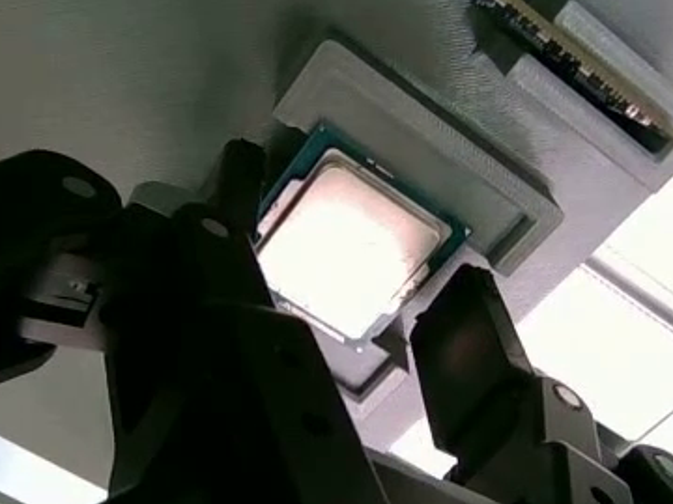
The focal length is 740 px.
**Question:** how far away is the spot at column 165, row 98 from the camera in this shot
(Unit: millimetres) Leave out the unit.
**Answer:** 147

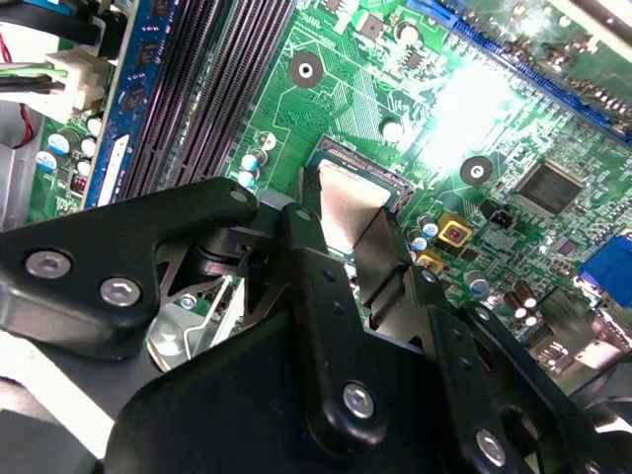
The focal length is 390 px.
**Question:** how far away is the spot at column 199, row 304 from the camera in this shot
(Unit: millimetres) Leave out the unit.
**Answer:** 191

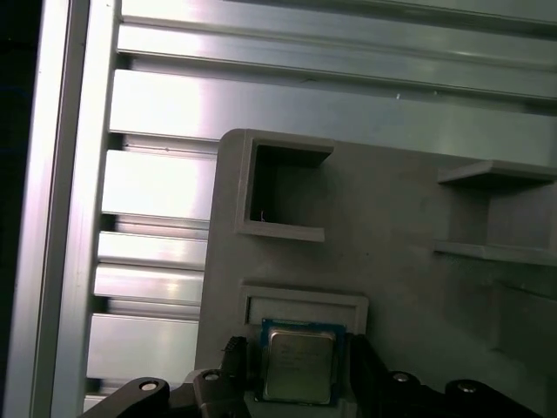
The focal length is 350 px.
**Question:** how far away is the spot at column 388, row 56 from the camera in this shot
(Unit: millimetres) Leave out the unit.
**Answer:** 175

